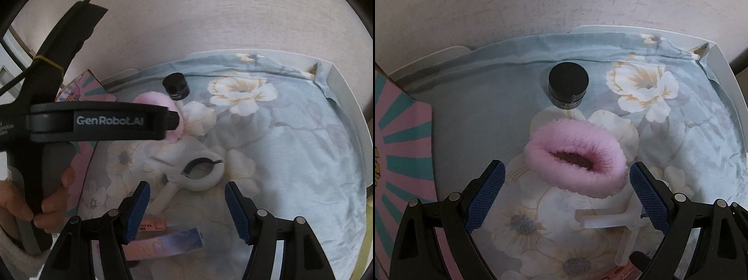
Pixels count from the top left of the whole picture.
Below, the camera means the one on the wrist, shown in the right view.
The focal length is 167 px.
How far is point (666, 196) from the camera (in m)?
0.068
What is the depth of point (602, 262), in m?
0.110
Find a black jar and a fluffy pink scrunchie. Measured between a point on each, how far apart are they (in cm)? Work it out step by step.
Black jar: pixel (568, 86), depth ~ 14.3 cm
Fluffy pink scrunchie: pixel (576, 159), depth ~ 13.1 cm
Difference in the image plane ~ 6.1 cm
Depth difference = 14.3 - 13.1 = 1.2 cm
Distance = sqrt(difference in the image plane**2 + depth difference**2) = sqrt(6.1**2 + 1.2**2) = 6.2 cm
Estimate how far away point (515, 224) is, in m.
0.117
